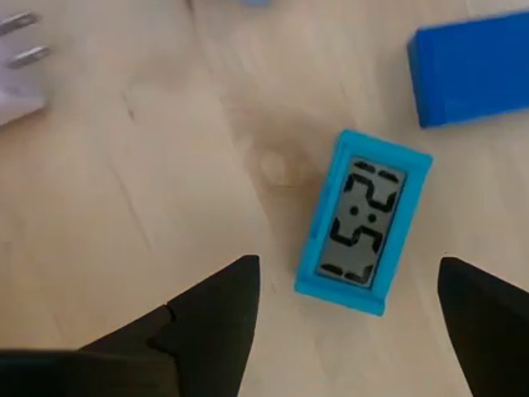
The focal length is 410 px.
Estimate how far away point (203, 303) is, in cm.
7.5
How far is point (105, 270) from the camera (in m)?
0.163
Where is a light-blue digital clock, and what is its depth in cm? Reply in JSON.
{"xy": [362, 219], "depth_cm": 15.3}
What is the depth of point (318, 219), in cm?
15.2
